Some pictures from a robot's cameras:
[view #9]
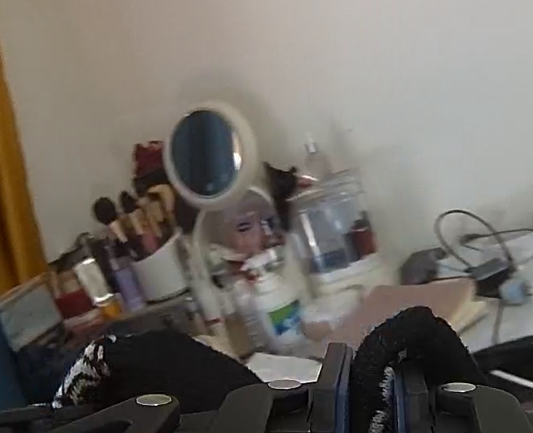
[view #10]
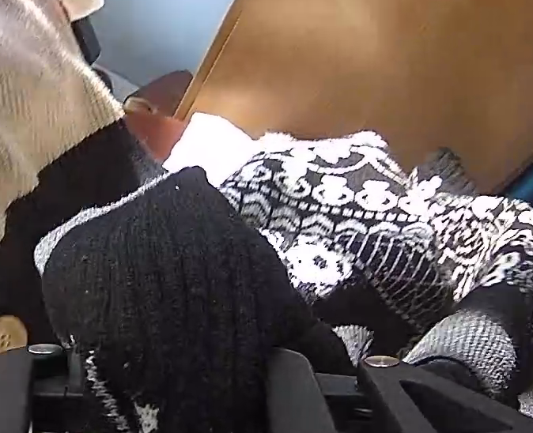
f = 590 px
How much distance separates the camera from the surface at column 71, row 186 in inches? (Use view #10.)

about 12.7 inches

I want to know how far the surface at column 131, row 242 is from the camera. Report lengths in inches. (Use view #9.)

about 47.2 inches

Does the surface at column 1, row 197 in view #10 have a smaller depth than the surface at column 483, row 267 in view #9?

yep

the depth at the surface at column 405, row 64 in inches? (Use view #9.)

about 45.6 inches

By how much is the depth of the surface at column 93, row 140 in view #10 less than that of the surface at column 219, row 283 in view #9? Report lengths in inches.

30.9 inches

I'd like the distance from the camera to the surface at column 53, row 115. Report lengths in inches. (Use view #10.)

about 12.5 inches

